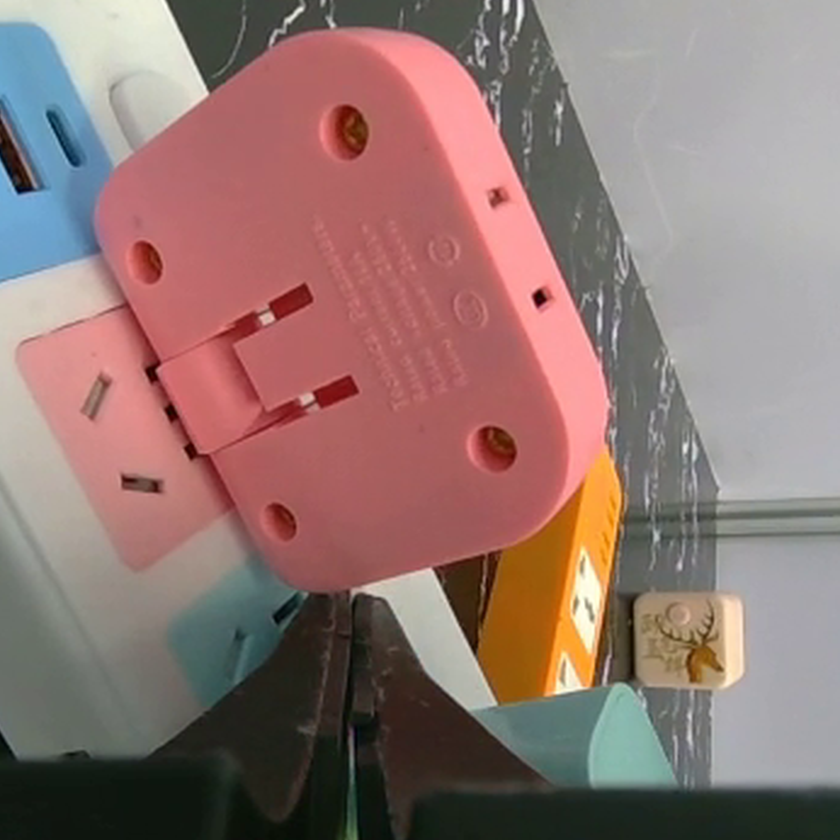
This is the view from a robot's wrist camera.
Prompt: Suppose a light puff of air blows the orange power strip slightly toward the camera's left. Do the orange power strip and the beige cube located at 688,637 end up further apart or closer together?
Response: Further apart

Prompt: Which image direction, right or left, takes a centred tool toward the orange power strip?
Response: Right

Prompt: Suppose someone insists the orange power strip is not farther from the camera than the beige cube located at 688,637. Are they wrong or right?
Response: Right

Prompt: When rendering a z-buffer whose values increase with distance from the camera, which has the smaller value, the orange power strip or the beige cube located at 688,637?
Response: The orange power strip

